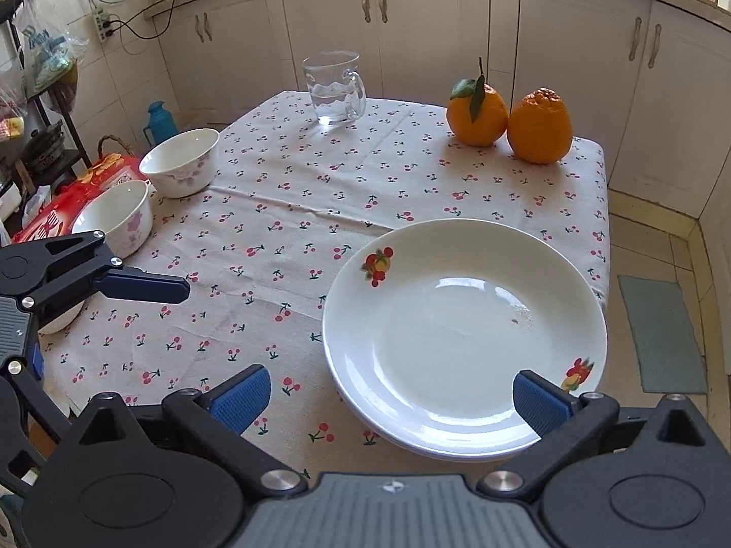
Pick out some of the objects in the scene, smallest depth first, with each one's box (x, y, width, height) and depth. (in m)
- white plate: [322, 219, 285, 241], 0.274 m
- white bowl: [139, 128, 80, 70], 0.367 m
- white bowl: [72, 180, 81, 79], 0.373 m
- orange fruit: [507, 89, 66, 75], 0.386 m
- orange fruit: [446, 74, 62, 73], 0.406 m
- clear glass mug: [303, 51, 63, 74], 0.465 m
- blue thermos: [143, 101, 36, 45], 1.406 m

